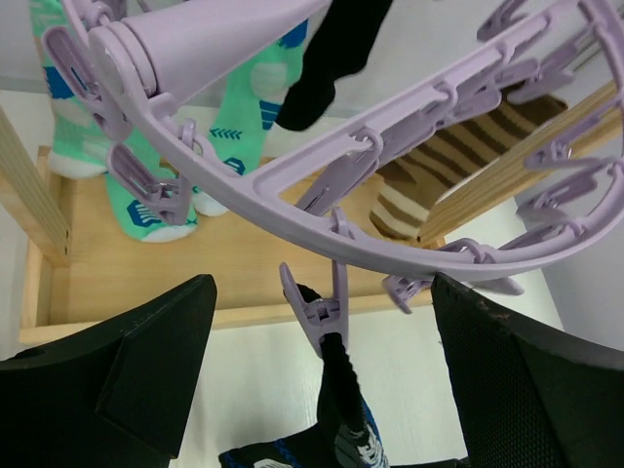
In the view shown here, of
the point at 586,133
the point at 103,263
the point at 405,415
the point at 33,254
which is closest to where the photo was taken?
the point at 586,133

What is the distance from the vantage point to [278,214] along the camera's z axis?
0.417 feet

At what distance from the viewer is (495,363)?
0.092 metres

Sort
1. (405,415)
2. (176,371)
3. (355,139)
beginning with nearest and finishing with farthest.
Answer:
1. (176,371)
2. (355,139)
3. (405,415)

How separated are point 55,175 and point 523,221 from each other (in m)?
0.810

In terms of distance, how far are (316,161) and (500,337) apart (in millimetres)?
83

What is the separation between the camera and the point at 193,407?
457mm

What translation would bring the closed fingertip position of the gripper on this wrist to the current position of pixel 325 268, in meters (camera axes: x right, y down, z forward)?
(0.012, 0.033, 0.434)

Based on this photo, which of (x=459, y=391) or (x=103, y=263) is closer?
(x=459, y=391)

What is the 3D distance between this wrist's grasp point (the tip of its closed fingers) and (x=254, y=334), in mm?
392

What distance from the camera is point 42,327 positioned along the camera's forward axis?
15.42 inches

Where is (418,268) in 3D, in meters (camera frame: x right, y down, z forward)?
(0.039, 0.013, 0.144)

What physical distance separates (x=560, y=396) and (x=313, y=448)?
31.2 cm

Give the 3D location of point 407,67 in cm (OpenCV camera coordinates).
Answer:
(15.8, -29.3, 66.4)

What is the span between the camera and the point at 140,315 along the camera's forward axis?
0.332 ft

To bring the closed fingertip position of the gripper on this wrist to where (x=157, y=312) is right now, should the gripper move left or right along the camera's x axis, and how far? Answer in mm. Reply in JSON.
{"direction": "left", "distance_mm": 44}

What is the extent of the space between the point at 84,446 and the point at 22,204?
1.050 ft

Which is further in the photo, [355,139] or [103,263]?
[103,263]

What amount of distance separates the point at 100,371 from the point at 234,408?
0.442 metres

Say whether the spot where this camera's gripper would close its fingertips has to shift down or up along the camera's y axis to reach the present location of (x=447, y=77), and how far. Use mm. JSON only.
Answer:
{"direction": "up", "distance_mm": 88}

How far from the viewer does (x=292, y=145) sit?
2.149 ft

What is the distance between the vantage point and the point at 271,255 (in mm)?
560

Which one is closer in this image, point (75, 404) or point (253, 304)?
point (75, 404)

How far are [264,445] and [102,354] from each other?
0.348 meters

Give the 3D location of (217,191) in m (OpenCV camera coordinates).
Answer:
(-0.033, -0.014, 0.126)

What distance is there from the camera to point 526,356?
0.078 metres

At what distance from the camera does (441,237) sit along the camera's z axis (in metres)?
0.610
